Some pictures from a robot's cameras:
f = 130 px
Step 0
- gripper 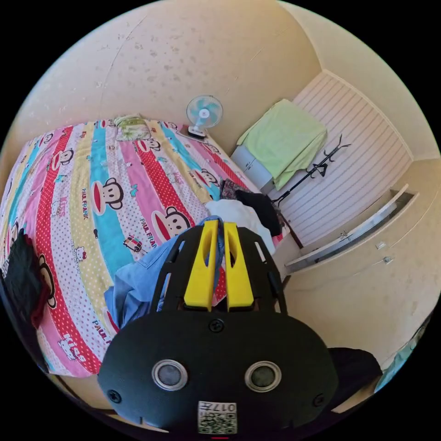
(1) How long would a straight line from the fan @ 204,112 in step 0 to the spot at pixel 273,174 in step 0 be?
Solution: Close to 1.28 metres.
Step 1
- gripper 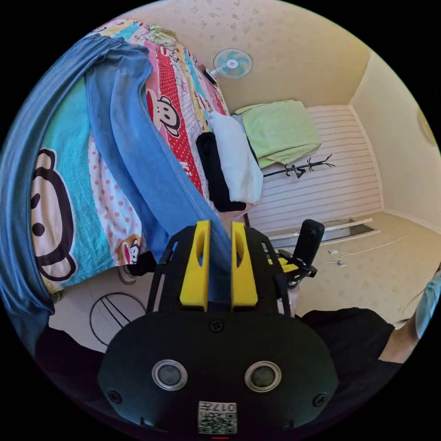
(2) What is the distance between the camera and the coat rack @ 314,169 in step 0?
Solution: About 1.58 metres.
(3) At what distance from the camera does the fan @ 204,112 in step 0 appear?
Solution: Roughly 0.99 metres.
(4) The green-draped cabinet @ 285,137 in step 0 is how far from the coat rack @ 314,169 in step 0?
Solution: Estimated: 0.65 metres.
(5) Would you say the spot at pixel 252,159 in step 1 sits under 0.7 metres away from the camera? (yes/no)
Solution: yes
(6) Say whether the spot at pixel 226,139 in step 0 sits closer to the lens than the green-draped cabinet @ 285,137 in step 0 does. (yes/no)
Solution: no
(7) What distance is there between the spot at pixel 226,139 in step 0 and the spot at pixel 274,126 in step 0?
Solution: Approximately 0.77 metres.
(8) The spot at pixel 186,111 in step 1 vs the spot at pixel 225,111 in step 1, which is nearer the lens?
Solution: The spot at pixel 186,111 in step 1 is in front.
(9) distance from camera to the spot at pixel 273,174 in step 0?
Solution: The camera is 1.78 metres from the spot at pixel 273,174 in step 0.
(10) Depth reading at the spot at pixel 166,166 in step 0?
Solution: It's roughly 0.75 metres from the lens.
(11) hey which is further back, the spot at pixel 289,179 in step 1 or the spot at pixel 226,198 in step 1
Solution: Looks like the spot at pixel 289,179 in step 1.
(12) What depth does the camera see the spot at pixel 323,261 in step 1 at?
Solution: Its depth is about 1.01 metres.
